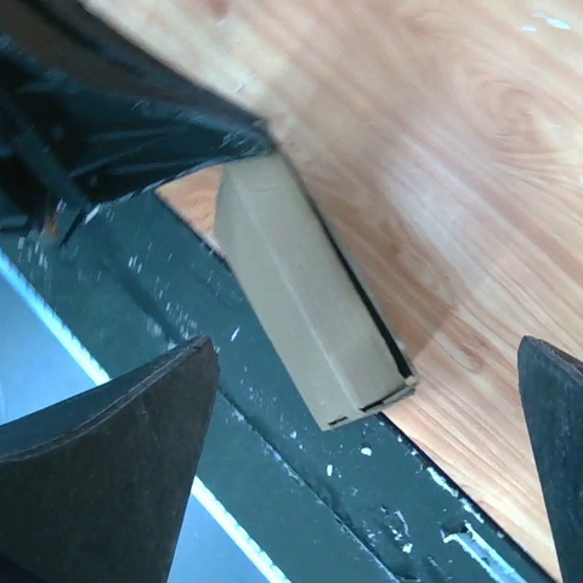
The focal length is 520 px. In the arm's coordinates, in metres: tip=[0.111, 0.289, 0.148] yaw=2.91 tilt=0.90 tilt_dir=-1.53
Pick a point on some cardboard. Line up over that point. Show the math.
Cardboard: at (347, 364)
Spot straight below the gripper: (441, 316)
Offset right in the image: about -0.023 m
Offset up in the image: about -0.015 m
Image right, in the arm's axes = (cos(yaw), sin(yaw)) = (cos(2.91), sin(2.91)) = (-0.973, 0.230)
Image up, in the arm's axes = (-sin(yaw), cos(yaw)) = (-0.230, -0.973)
Move = offset right * image right + offset up * image up = -0.023 * (-0.973, 0.230) + (-0.015) * (-0.230, -0.973) = (0.026, 0.009) m
New position = tip + move = (0.111, 0.289) + (0.026, 0.009) = (0.137, 0.298) m
Length of the move = sqrt(0.026^2 + 0.009^2) = 0.028 m
Already lined up (within 0.02 m)? 0.028 >= 0.02, so no
